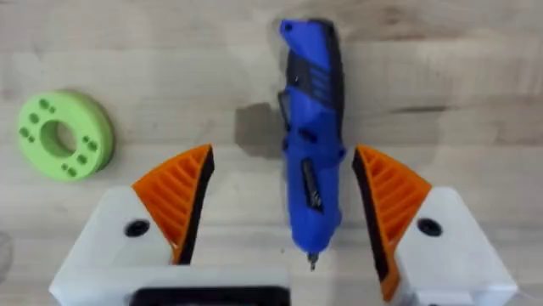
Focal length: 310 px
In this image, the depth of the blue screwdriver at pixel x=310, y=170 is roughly 10.1 inches.
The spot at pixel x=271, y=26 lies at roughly 10.7 inches from the camera.
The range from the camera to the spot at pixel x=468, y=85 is 10.6 inches.
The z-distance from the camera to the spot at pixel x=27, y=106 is 11.6 inches.
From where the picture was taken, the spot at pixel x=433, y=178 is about 11.6 inches away.
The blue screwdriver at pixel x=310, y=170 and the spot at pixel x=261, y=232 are 4.3 inches apart.
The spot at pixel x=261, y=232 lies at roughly 12.9 inches from the camera.
